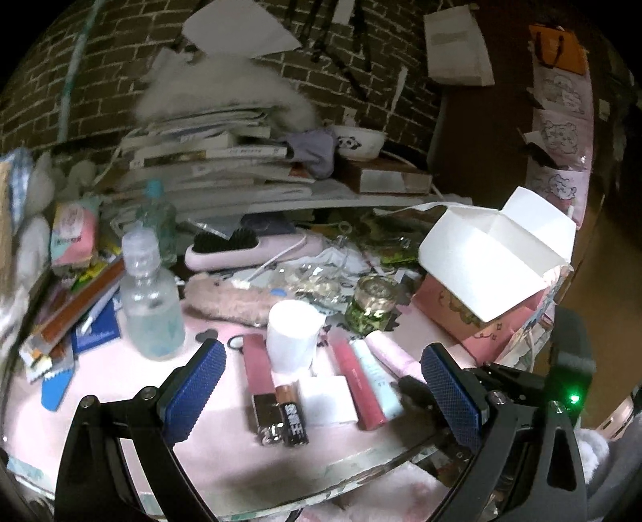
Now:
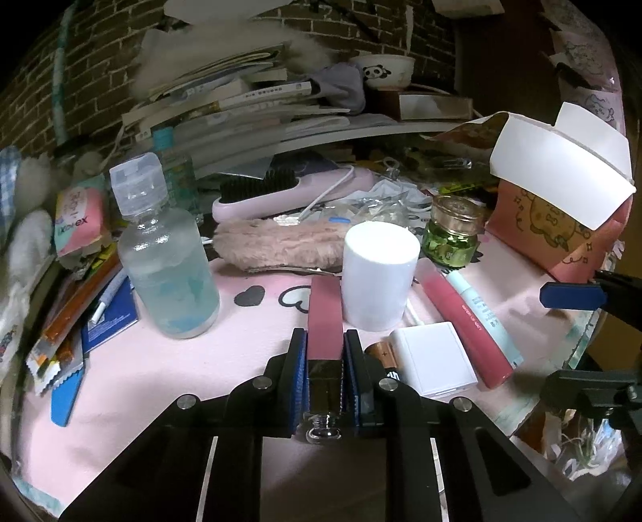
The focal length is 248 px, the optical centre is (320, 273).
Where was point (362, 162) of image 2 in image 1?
[317, 227]
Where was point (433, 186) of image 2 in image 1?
[376, 255]
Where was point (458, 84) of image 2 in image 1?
[433, 147]
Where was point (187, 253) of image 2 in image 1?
[169, 306]
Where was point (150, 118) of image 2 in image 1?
[145, 149]
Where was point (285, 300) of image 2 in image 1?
[232, 344]
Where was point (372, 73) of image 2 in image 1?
[344, 143]
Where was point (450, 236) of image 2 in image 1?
[366, 312]
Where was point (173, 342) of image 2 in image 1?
[149, 360]
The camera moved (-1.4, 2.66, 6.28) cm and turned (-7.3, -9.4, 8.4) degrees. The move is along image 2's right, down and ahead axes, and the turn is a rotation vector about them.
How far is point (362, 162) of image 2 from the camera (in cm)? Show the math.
Same point in image 1: (317, 227)
Lens distortion: too large to triangulate
Estimated depth ≈ 33.7 cm
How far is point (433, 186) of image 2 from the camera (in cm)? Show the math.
Same point in image 1: (376, 255)
Lens distortion: too large to triangulate
Estimated depth ≈ 31.3 cm
